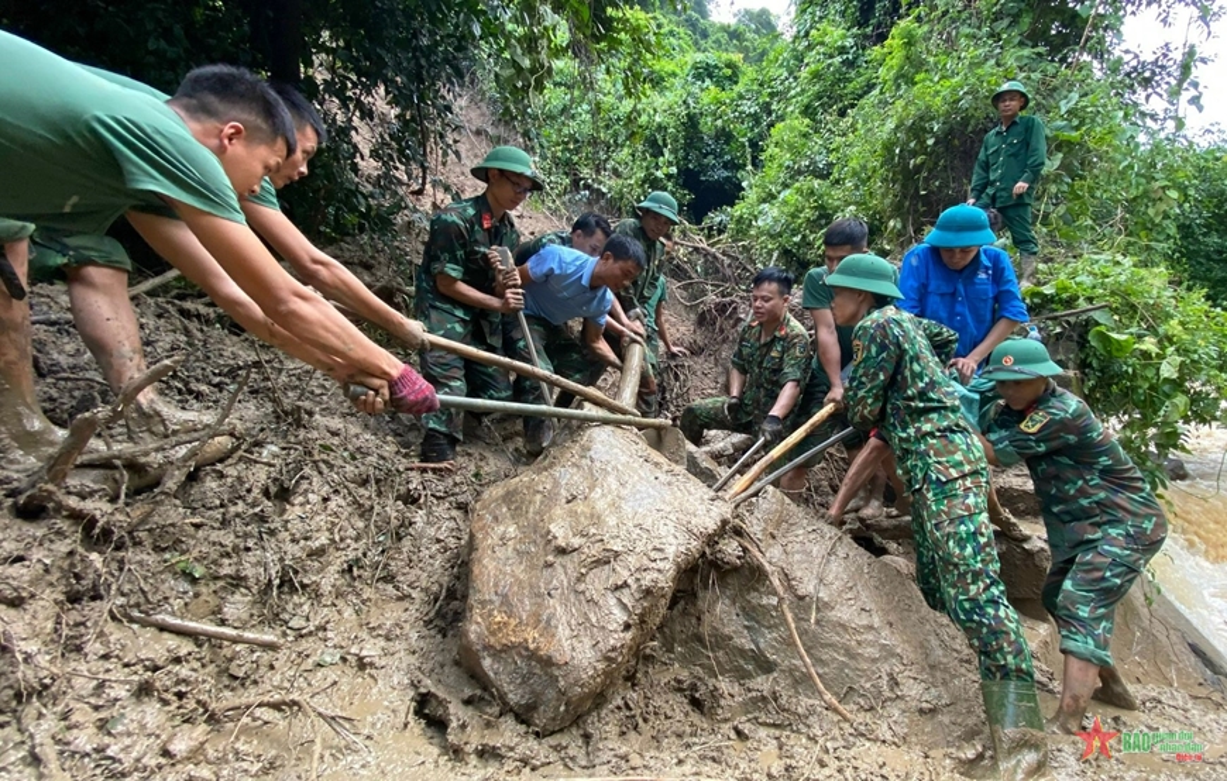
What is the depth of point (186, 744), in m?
2.068
